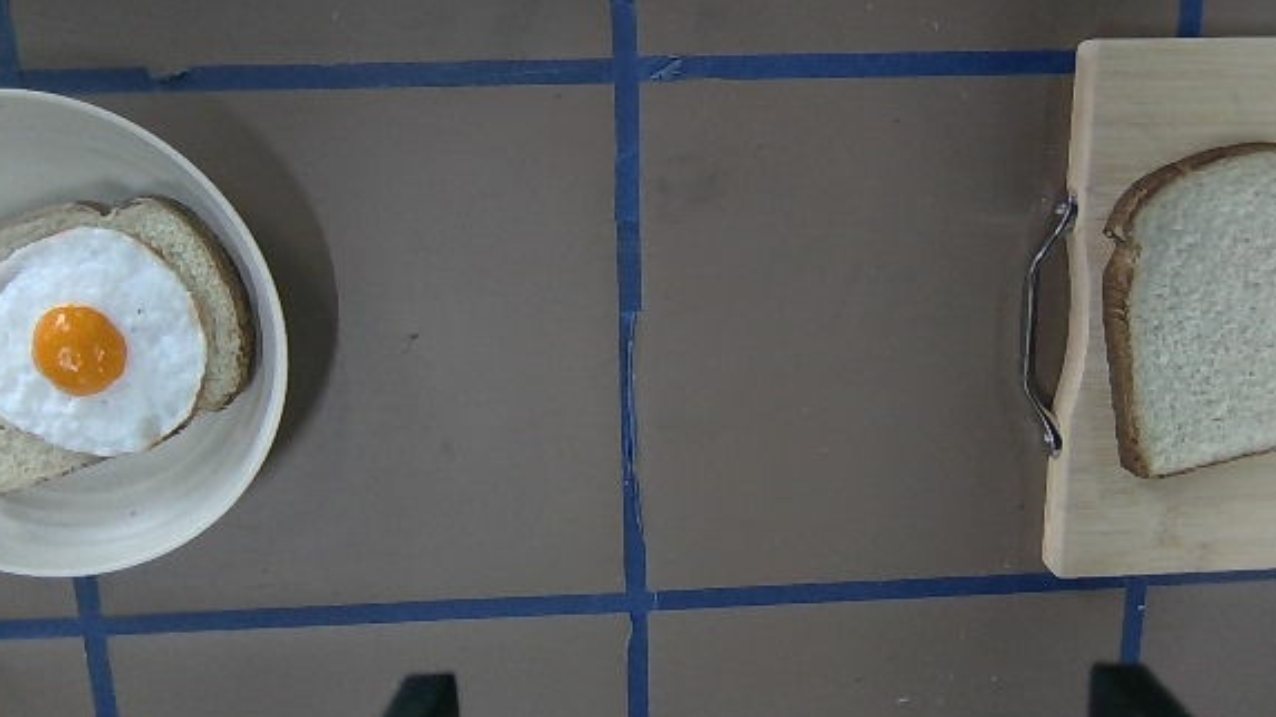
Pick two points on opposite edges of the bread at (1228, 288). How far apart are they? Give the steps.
Actual size ~ 13.4 cm
Opposite edges: (1212, 150), (1249, 455)
Size in the image = sqrt((1249 - 1212)**2 + (455 - 150)**2) = 307 px
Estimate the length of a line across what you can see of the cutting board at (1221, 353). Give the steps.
Actual size ~ 23.5 cm
Opposite edges: (1221, 41), (1221, 568)
Size in the image = 568 - 41 = 527 px
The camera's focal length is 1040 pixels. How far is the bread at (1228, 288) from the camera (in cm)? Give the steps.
Depth = focal length * actual size / size in the image = 1040 * 13.4 / 307 = 45.4 cm
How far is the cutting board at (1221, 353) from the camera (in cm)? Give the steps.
Depth = focal length * actual size / size in the image = 1040 * 23.5 / 527 = 46.4 cm
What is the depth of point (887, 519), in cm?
47.3
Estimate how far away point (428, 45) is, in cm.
41.4
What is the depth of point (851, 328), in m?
0.451
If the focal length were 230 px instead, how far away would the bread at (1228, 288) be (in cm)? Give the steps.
Depth = focal length * actual size / size in the image = 230 * 13.4 / 307 = 10.0 cm
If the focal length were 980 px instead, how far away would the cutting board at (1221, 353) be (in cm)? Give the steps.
Depth = focal length * actual size / size in the image = 980 * 23.5 / 527 = 43.7 cm
